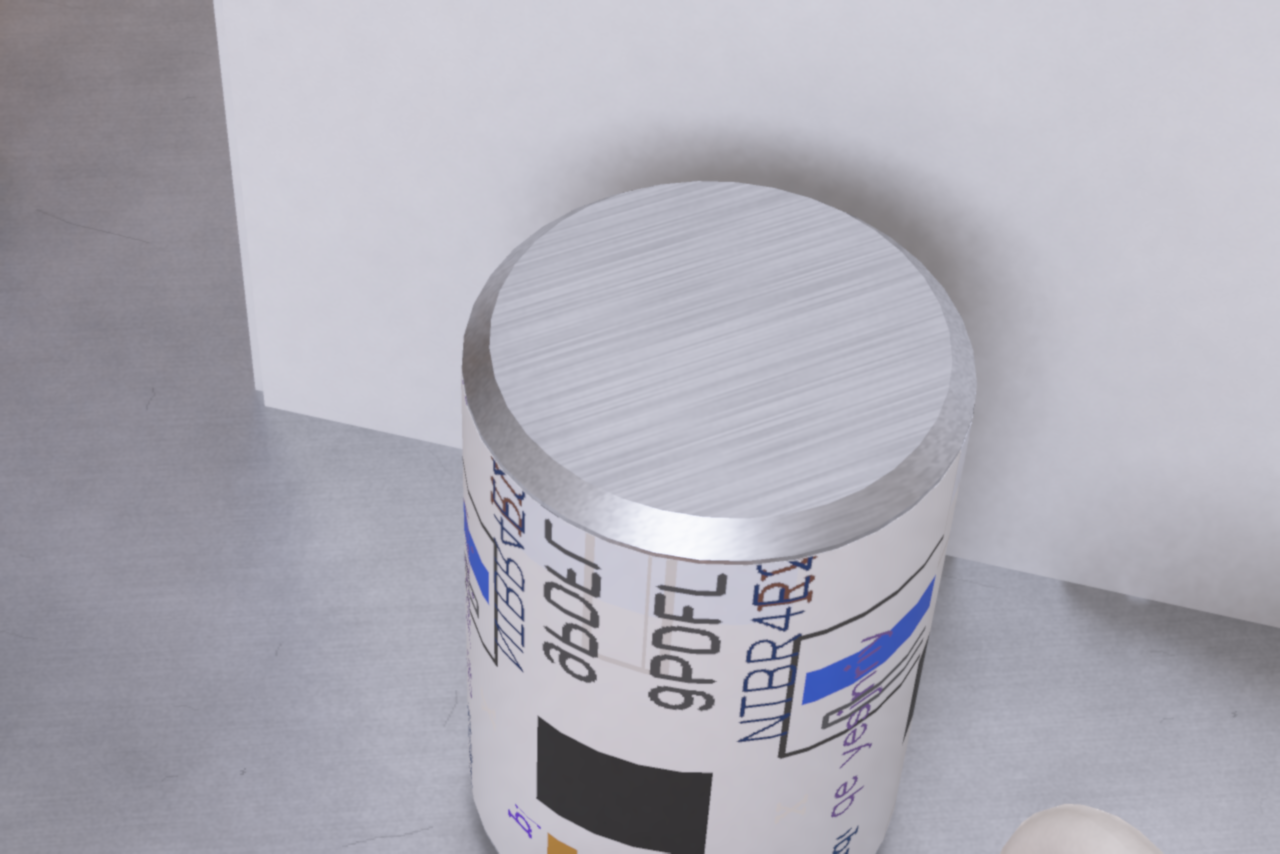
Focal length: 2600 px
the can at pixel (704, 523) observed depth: 35 centimeters
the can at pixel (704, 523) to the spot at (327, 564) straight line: 15 centimeters
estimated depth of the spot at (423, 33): 42 centimeters
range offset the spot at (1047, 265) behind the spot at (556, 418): 7 centimeters
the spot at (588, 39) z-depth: 42 centimeters
